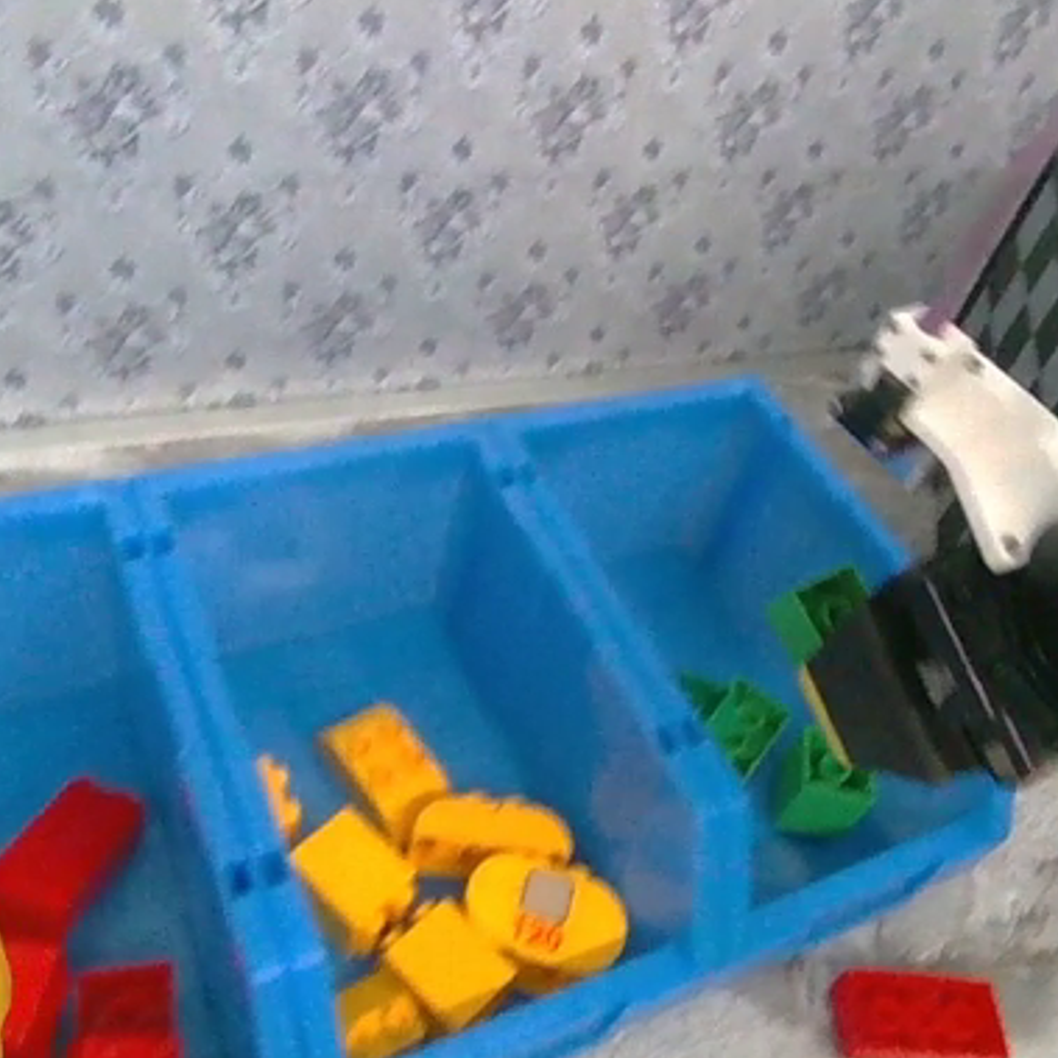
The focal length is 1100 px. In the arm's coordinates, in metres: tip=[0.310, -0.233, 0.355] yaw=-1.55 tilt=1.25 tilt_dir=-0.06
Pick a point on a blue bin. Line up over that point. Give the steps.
Blue bin: pixel (459, 450)
Spot straight below the gripper: below the image
Offset right in the image ≈ 0.014 m
Offset up in the image ≈ 0.322 m
Image right, in the arm's axes = (cos(yaw), sin(yaw)) = (cos(-1.55), sin(-1.55)) = (0.021, -1.000)
Image up, in the arm's axes = (-sin(yaw), cos(yaw)) = (1.000, 0.021)
Move = offset right * image right + offset up * image up = 0.014 * (0.021, -1.000) + 0.322 * (1.000, 0.021) = (0.322, -0.007) m
New position = tip + move = (0.310, -0.233) + (0.322, -0.007) = (0.632, -0.240) m
Length of the move = sqrt(0.322^2 + (-0.007)^2) = 0.322 m
Lined up before the move (within 0.02 m)? 0.322 >= 0.02, so no
